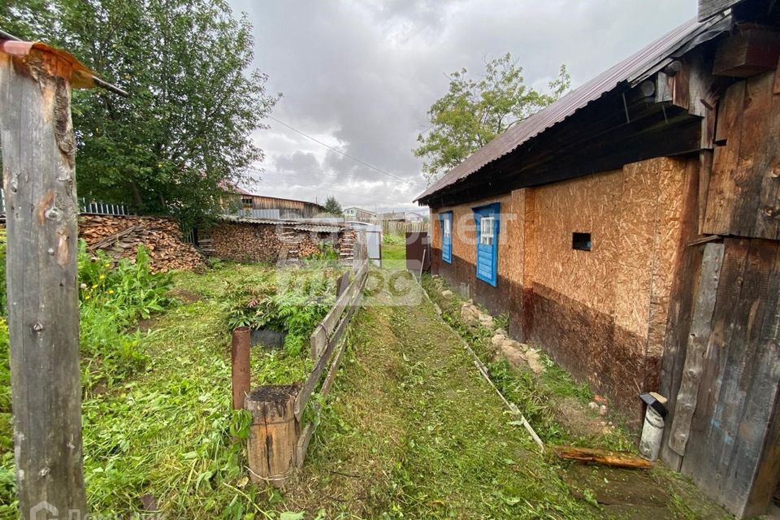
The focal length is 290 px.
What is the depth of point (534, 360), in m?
4.12
